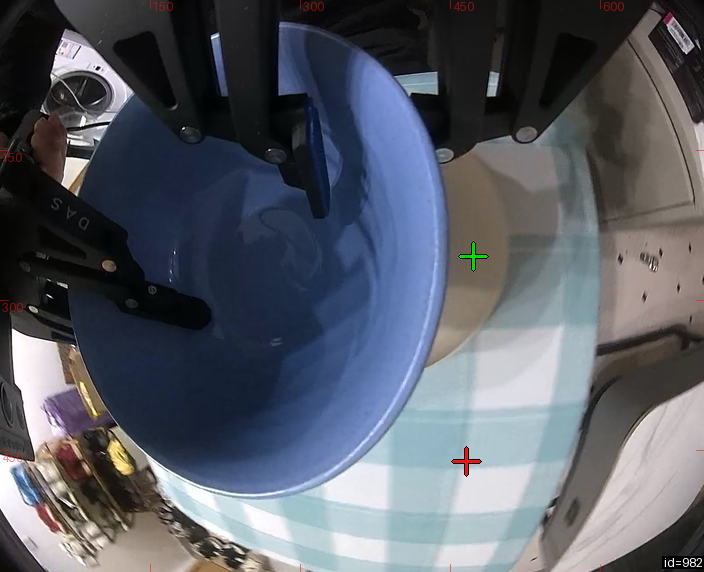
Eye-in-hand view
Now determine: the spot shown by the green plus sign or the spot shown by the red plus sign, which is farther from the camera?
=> the spot shown by the red plus sign
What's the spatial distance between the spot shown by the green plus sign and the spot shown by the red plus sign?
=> 188 millimetres
